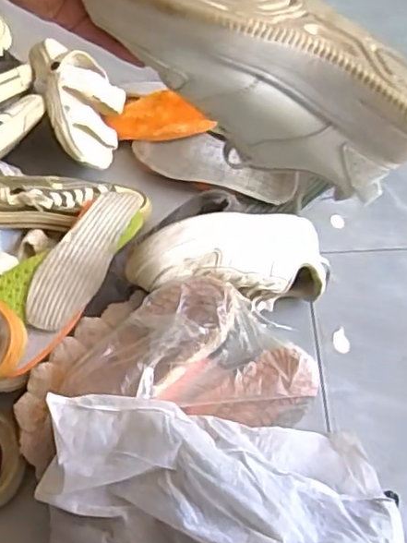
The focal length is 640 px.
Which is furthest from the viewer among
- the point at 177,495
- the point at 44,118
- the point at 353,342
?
the point at 44,118

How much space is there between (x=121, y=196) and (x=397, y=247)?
361mm

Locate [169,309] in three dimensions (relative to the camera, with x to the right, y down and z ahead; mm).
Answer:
(-34, 39, 651)

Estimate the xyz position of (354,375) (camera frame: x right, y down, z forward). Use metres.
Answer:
(0.174, 0.119, 0.726)

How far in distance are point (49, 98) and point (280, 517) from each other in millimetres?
607

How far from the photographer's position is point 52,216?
30.47 inches

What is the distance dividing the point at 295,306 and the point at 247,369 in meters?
0.17

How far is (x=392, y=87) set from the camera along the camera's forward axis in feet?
1.27

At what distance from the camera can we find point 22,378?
0.69m

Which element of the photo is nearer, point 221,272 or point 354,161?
point 354,161

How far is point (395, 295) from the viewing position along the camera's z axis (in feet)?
2.57

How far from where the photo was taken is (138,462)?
1.765ft

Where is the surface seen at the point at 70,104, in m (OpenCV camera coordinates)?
(-0.176, -0.221, 0.852)

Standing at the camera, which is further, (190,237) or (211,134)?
(211,134)

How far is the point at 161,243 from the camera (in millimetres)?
667

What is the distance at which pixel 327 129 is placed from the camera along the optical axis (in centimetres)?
40.1

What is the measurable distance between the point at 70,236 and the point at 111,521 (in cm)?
32.6

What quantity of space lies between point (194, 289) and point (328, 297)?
0.20 m

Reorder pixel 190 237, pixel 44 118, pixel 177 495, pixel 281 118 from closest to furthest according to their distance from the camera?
pixel 281 118, pixel 177 495, pixel 190 237, pixel 44 118

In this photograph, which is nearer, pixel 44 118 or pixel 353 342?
pixel 353 342

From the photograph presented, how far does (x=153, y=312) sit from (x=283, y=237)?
0.18m

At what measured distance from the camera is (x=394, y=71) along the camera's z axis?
0.40 metres

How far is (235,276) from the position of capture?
69.7 cm
